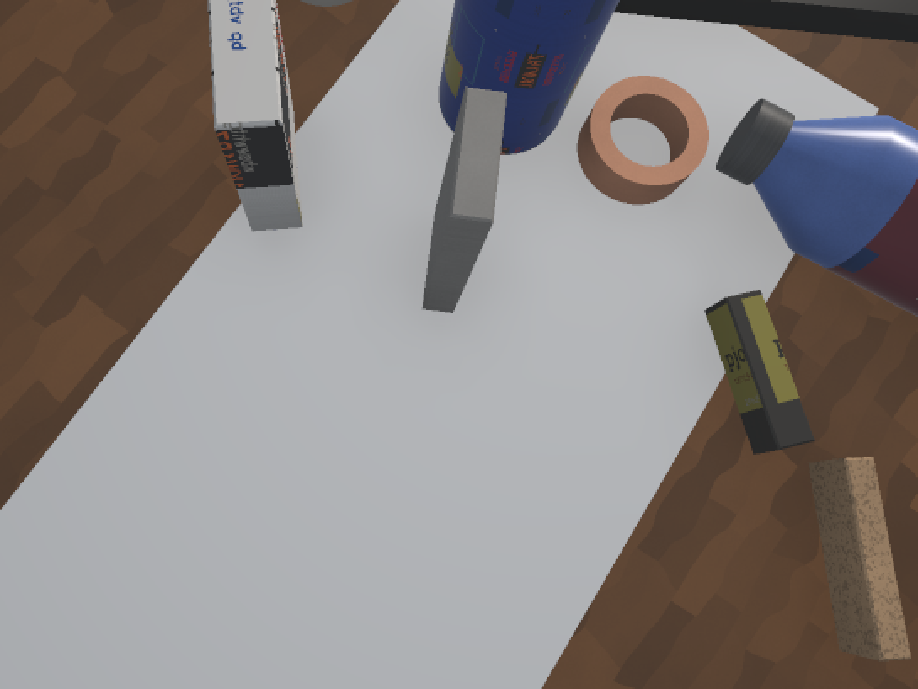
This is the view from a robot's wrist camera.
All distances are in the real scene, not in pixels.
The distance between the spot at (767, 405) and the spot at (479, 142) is 15 centimeters.
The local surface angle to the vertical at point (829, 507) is 0°.
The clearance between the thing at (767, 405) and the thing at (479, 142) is 10 centimeters.
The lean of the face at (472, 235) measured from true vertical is 0°.
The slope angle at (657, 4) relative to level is 90°.
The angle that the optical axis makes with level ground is 75°.
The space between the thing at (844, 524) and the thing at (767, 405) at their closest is 1 centimeter.
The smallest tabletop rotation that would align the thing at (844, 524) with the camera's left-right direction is 86°.
